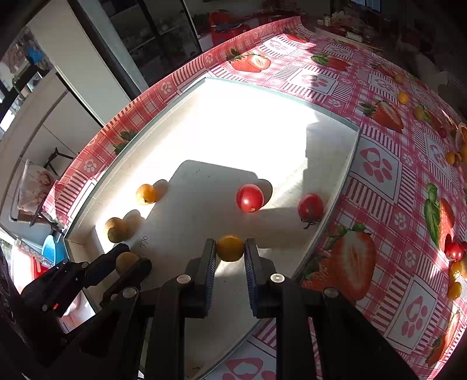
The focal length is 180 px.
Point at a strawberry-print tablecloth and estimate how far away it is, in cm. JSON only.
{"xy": [379, 164], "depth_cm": 14.5}
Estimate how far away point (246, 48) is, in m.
0.26
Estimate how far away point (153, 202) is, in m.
0.17
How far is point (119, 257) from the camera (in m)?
0.13
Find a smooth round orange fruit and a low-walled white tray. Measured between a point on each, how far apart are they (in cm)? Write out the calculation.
Smooth round orange fruit: at (230, 248), depth ≈ 11.8 cm
Low-walled white tray: at (344, 175), depth ≈ 11.6 cm
Offset in the image plane ≈ 10.2 cm
Depth offset = 11.8 − 11.6 = 0.2 cm
Total distance = √(offset in the image plane² + depth offset²) = √(10.2² + 0.2²) = 10.2 cm
